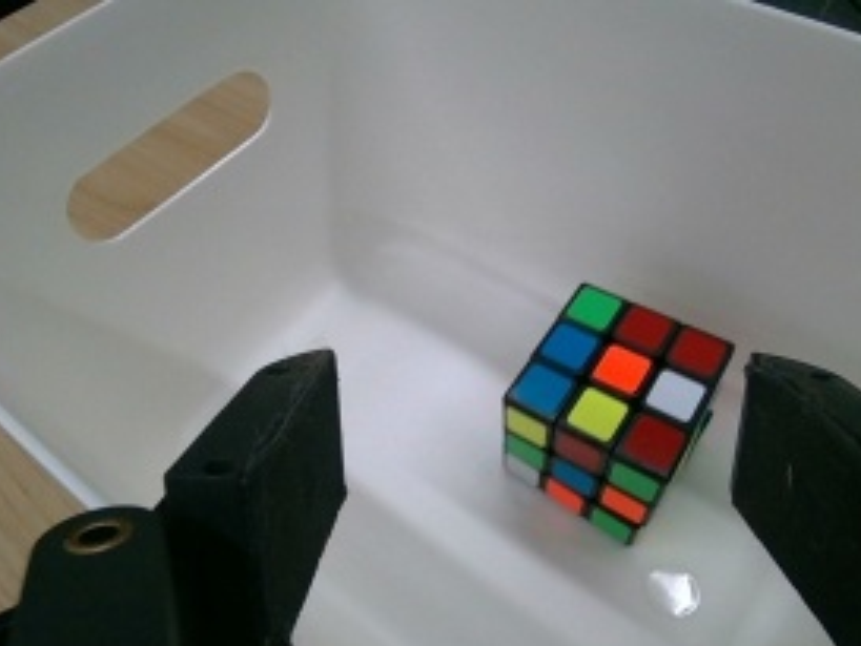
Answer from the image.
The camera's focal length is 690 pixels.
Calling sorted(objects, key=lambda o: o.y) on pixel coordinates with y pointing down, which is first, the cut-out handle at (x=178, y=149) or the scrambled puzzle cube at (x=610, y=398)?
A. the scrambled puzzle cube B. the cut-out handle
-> B
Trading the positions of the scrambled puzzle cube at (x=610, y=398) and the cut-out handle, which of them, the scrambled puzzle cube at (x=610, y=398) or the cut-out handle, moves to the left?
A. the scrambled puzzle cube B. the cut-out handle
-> A
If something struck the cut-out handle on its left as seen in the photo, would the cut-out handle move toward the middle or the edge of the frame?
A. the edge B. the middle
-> B
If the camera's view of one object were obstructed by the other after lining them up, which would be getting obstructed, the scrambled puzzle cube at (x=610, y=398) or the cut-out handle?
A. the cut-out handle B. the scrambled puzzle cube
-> A
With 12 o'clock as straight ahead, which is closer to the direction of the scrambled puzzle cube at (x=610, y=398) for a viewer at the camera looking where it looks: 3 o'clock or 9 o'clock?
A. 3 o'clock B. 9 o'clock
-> A
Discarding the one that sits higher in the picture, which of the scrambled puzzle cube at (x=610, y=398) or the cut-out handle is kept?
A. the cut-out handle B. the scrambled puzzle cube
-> B
